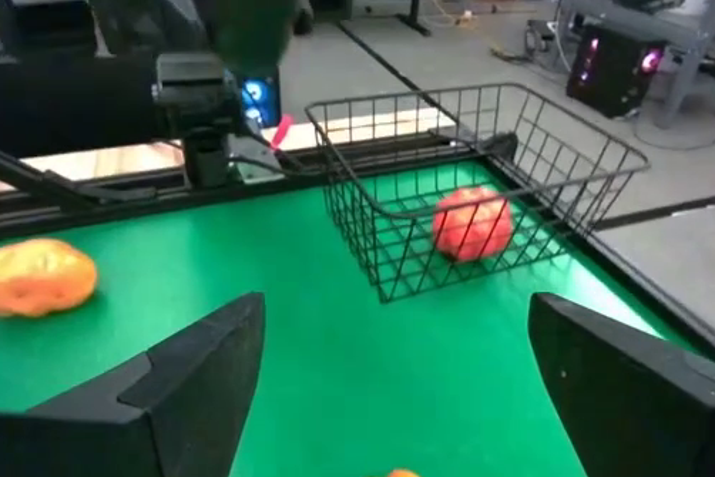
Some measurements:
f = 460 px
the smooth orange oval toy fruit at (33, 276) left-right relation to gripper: left
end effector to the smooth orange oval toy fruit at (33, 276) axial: 0.243 m
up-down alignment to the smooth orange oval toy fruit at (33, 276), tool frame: down by 0.104 m
